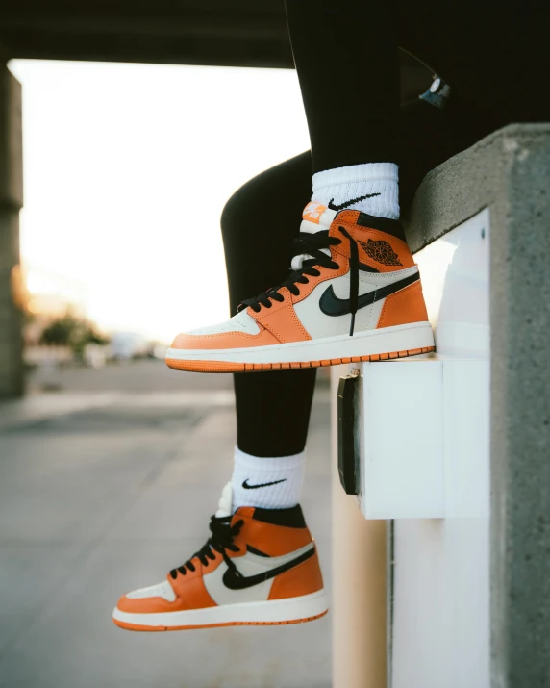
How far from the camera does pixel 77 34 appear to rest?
6.70 metres

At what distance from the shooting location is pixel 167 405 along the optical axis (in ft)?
24.9

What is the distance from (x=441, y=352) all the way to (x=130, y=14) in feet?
22.6

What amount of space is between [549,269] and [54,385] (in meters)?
13.3

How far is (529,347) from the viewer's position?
466 mm

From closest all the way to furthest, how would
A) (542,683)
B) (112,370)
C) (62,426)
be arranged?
(542,683), (62,426), (112,370)

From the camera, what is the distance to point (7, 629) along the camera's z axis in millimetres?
1508

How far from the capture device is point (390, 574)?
3.09 ft

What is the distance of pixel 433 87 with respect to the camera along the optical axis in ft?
2.82

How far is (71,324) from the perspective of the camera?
46.6m

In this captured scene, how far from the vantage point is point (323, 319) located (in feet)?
2.37

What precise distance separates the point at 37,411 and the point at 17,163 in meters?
4.27

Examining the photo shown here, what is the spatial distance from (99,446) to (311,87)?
4.03 metres

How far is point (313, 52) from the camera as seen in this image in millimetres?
702

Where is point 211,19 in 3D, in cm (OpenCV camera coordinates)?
(-73, -372, 638)

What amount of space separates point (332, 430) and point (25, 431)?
4.80m

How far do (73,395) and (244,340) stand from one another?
9587mm

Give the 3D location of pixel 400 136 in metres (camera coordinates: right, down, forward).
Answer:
(0.18, -0.30, 0.81)

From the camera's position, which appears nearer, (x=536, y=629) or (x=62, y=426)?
(x=536, y=629)

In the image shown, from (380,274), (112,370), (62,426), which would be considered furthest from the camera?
(112,370)

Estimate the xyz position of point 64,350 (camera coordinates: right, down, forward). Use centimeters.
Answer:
(-1684, 54, 4459)

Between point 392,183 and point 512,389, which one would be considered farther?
point 392,183

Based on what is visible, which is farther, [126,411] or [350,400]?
[126,411]
